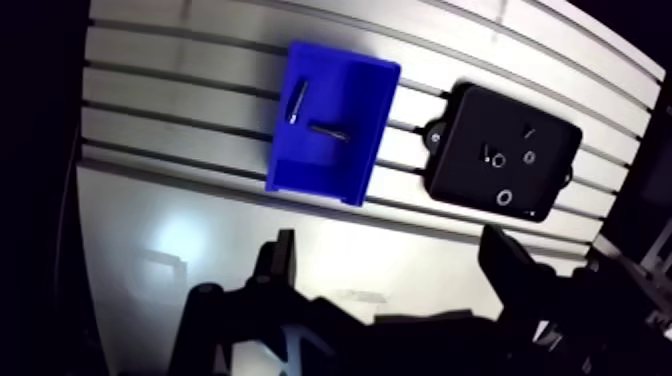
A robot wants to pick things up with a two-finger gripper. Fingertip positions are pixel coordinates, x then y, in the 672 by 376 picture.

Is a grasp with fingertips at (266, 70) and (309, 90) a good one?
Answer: Yes

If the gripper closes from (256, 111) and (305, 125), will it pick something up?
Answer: Yes

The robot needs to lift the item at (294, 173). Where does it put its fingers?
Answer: [[263, 117], [300, 106]]

